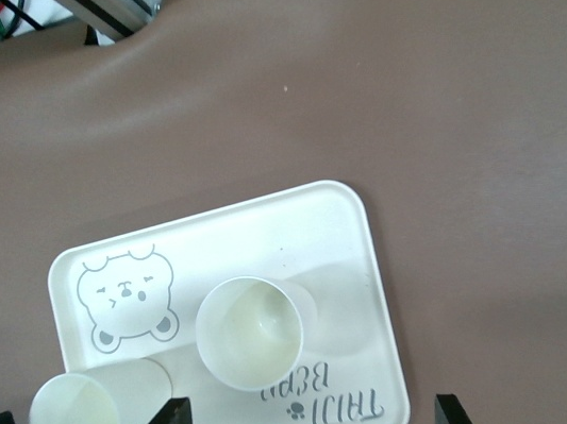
Operator: how much further does the gripper need to advance to be level with the tray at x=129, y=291
Use m.
Robot: 0.222 m
Operator: Need to know: does aligning with the tray require a leftward move of the jaws? Reply YES or NO.
Robot: YES
